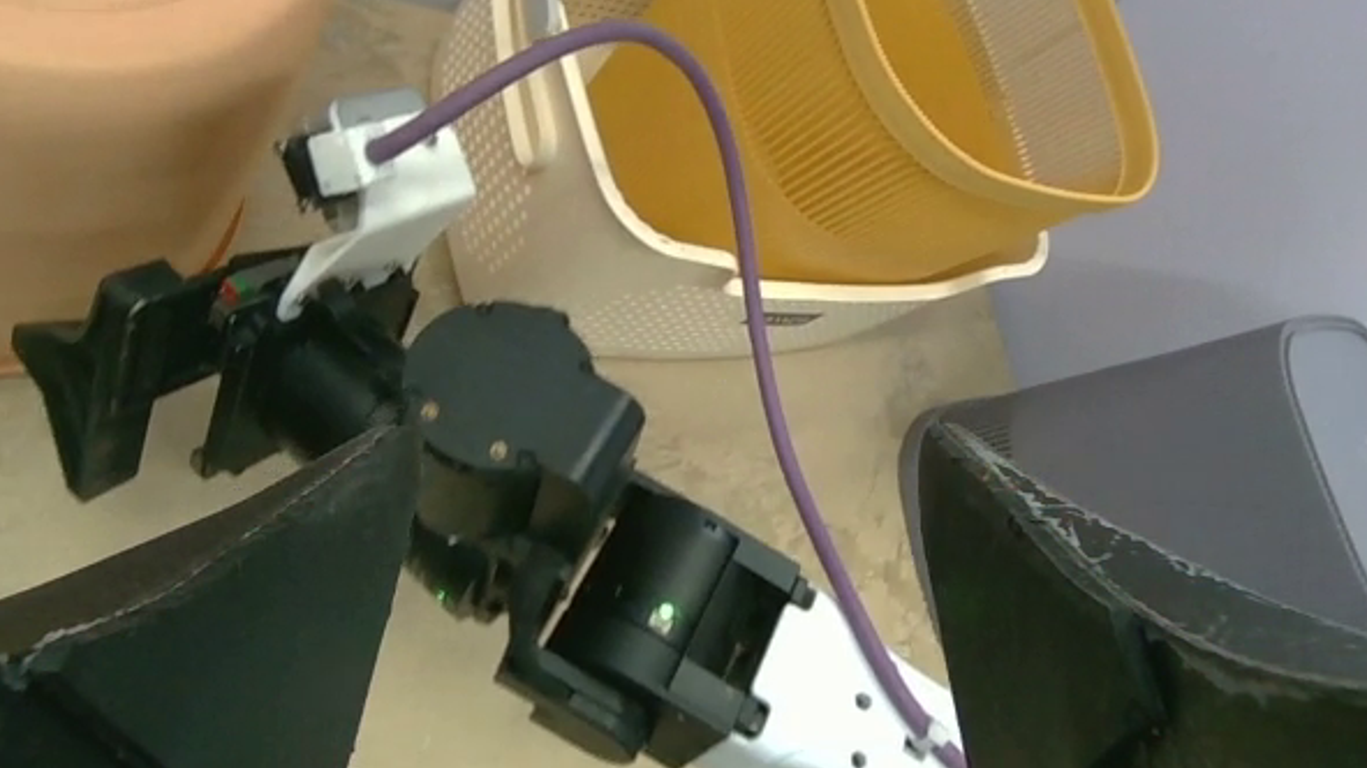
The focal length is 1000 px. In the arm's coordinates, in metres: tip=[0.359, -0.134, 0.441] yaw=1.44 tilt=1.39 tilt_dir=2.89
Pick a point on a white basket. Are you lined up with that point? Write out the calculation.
White basket: pixel (553, 246)
Going straight down, the gripper lands at: (314, 619)
Offset right in the picture ≈ 0.116 m
Offset up in the picture ≈ 0.221 m
Picture right, in the arm's axes = (cos(yaw), sin(yaw)) = (cos(1.44), sin(1.44)) = (0.130, 0.991)
Picture up, in the arm's axes = (-sin(yaw), cos(yaw)) = (-0.991, 0.130)
Move = offset right × picture right + offset up × picture up = 0.116 × (0.130, 0.991) + 0.221 × (-0.991, 0.130) = (-0.204, 0.144) m
Goal = tip + move = (0.359, -0.134) + (-0.204, 0.144) = (0.155, 0.010) m
Length of the move = √((-0.204)² + 0.144²) = 0.250 m
Lined up (within 0.02 m)? 0.250 ≥ 0.02, so no
